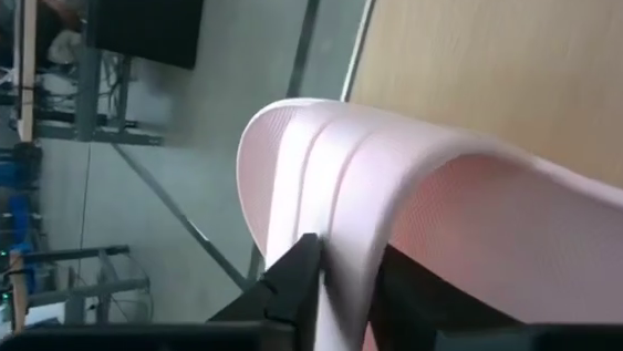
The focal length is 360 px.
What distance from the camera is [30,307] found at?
7.838 feet

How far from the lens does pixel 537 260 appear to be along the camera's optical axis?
11.8 centimetres

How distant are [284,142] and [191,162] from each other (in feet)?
7.366

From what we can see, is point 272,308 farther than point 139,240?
No

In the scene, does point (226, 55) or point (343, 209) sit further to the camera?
point (226, 55)

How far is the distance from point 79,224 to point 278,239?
4810mm

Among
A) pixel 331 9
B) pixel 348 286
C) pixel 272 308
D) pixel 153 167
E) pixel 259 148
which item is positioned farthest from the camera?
pixel 153 167

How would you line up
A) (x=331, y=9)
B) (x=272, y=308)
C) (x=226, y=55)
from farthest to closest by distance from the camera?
(x=226, y=55), (x=331, y=9), (x=272, y=308)

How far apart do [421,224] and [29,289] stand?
3.184 metres

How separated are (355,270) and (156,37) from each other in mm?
2259

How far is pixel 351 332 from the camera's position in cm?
9.2

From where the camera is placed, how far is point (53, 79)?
2222 millimetres

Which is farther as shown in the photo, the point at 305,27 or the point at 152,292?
the point at 152,292

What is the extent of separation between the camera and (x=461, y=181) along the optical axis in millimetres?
123

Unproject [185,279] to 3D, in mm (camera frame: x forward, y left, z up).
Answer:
(2334, 835, -689)

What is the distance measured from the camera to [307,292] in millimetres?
68

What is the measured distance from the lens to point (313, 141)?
0.408 ft

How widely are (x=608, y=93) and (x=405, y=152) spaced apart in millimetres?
70

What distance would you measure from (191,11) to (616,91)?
2.315 metres

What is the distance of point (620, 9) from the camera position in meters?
0.108

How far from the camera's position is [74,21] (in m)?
2.136

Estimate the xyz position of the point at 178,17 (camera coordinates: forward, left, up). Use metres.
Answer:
(2.051, 0.757, 0.900)

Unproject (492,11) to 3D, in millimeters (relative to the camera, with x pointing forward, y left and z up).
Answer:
(133, -67, 60)
